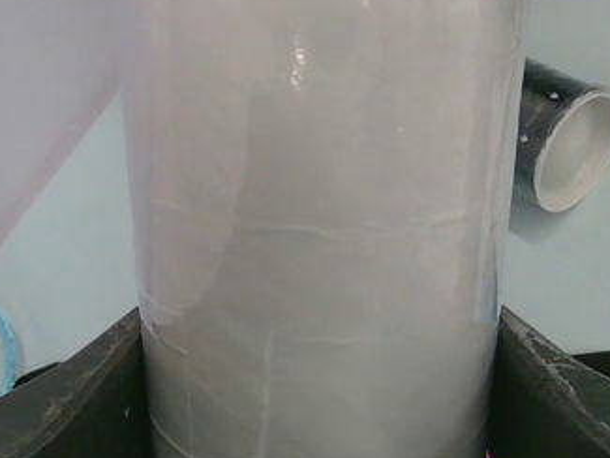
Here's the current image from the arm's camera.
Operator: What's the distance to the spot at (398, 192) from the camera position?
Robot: The spot at (398, 192) has a depth from the camera of 97 millimetres.
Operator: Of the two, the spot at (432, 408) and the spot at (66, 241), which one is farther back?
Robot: Comparing the spot at (66, 241) and the spot at (432, 408), the more distant object is the spot at (66, 241).
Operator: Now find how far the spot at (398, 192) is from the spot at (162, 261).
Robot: The segment joining the spot at (162, 261) and the spot at (398, 192) has a length of 36 millimetres.
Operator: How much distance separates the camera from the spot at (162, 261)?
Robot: The spot at (162, 261) lies at roughly 108 millimetres from the camera.
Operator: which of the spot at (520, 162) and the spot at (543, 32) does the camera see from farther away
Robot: For the spot at (520, 162) versus the spot at (543, 32), the deeper object is the spot at (543, 32).
